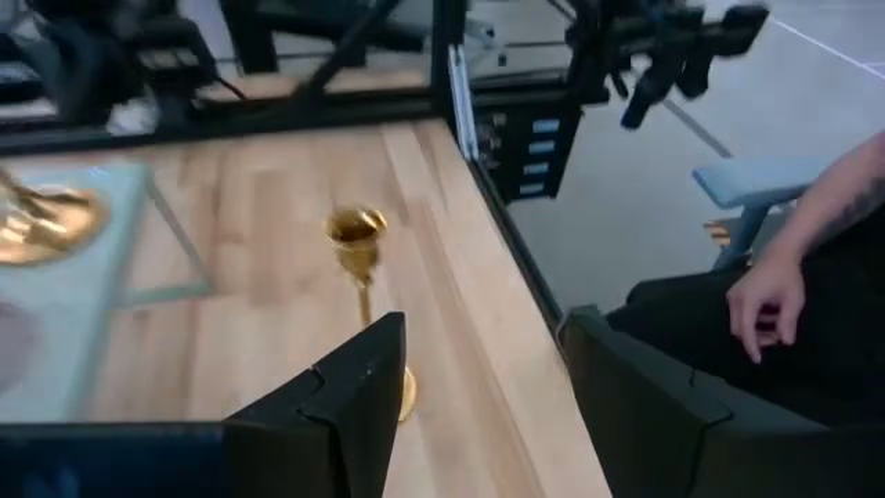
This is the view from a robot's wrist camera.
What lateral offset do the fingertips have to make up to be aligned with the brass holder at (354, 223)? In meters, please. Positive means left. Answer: 0.061
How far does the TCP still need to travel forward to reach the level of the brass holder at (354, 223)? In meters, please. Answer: 0.139
